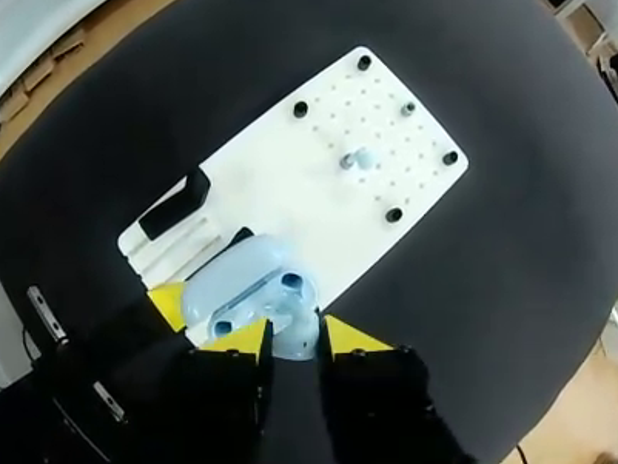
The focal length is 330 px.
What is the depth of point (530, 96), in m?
0.319
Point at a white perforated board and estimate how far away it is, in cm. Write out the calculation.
Position in the image: (282, 184)
Edge pixels: (235, 137), (357, 278)
Apparent span = √((357 − 235)² + (278 − 137)²) = 186 px
Physical span ≈ 15.8 cm
Distance = focal length × physical span ÷ apparent span = 330 × 15.8 ÷ 186 = 28.0 cm
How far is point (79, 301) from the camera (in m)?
0.243
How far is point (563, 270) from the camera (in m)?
0.293
